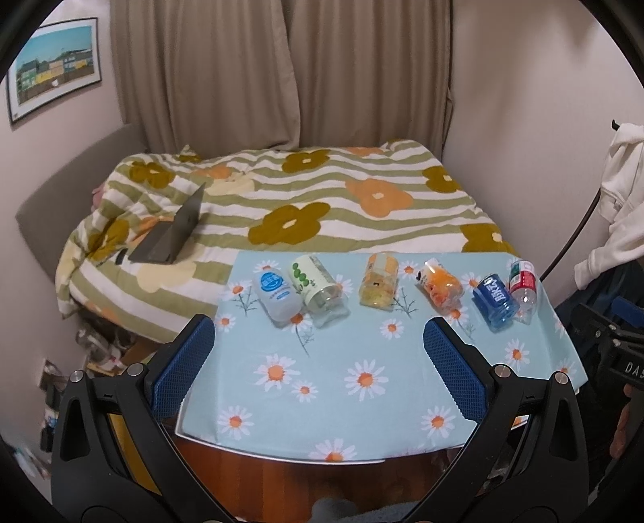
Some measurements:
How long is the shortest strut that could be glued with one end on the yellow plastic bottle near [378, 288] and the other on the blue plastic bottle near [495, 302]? 0.15m
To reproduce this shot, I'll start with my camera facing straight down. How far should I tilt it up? 45 deg
